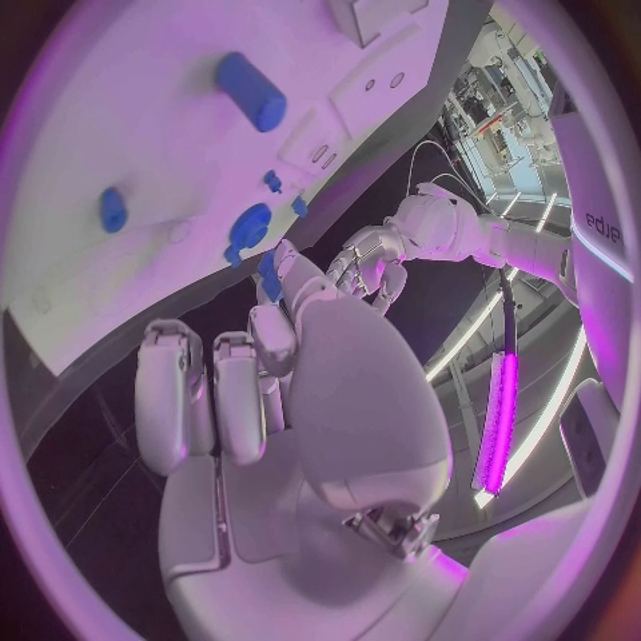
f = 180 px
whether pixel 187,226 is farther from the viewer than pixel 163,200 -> yes
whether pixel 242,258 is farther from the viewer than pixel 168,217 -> yes
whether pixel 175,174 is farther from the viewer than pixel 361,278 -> no
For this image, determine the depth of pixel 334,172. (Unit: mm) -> approximately 267 millimetres
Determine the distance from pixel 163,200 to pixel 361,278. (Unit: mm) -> approximately 260 millimetres
